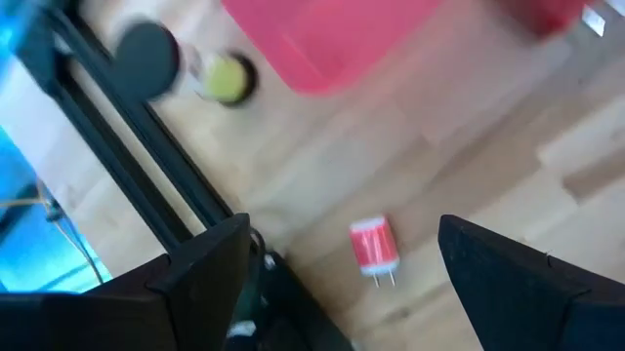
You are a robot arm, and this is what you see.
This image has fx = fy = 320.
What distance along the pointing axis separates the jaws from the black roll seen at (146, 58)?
Roughly 3.7 inches.

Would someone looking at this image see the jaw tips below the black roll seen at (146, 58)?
Yes.

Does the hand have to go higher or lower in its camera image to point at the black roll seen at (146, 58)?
Shift up.

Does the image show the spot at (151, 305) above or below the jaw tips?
The spot at (151, 305) appears below the jaw tips in the image.

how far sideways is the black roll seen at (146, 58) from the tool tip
Just about 4.2 inches left.

